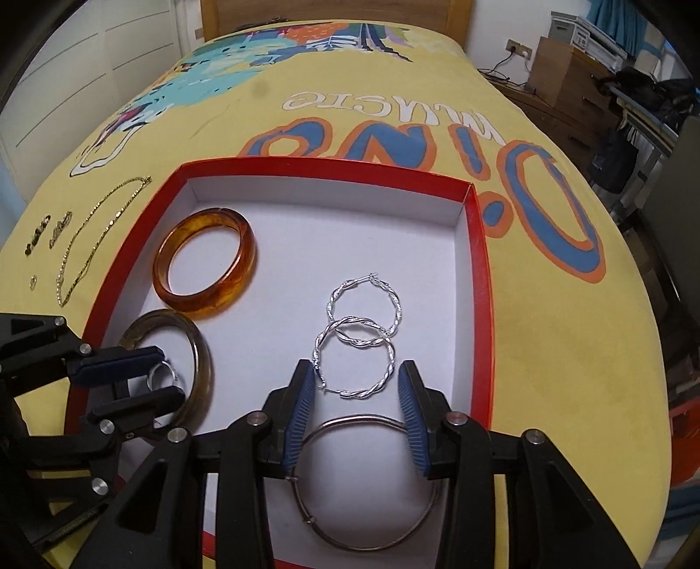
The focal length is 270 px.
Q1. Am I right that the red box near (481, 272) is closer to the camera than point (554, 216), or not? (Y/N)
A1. Y.

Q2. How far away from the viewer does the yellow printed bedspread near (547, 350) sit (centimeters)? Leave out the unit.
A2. 12.8

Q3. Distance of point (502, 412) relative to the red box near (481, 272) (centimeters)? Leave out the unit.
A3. 7.1

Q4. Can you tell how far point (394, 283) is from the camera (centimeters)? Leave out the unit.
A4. 14.9

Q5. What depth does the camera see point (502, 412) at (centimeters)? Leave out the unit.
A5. 11.3

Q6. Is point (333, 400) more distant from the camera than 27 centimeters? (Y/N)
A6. N.

